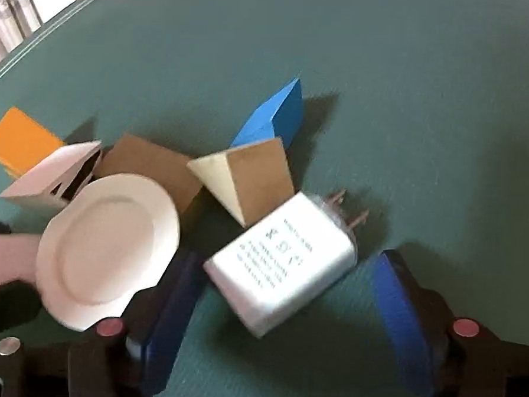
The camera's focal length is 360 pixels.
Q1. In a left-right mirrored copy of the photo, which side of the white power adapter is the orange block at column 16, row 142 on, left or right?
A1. right

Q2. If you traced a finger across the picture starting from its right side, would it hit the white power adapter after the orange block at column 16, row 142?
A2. no

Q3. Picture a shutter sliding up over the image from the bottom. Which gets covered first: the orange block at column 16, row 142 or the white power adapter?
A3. the white power adapter

